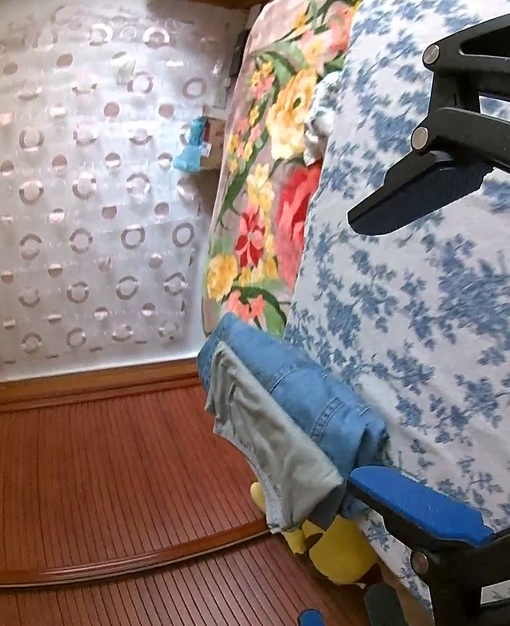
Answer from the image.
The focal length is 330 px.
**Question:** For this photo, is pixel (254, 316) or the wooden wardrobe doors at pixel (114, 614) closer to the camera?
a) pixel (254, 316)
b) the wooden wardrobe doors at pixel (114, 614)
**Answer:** b)

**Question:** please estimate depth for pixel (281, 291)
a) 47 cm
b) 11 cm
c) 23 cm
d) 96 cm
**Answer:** d)

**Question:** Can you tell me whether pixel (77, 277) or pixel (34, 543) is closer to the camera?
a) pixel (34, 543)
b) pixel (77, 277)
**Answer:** a)

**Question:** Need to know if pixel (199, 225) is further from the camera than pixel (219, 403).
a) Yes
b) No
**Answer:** a)

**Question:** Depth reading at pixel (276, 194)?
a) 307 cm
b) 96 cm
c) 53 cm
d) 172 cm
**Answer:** b)

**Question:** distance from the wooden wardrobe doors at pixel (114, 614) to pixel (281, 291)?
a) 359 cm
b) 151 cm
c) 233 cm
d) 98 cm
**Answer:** d)

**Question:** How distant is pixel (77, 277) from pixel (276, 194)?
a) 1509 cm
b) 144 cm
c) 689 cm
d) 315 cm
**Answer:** b)

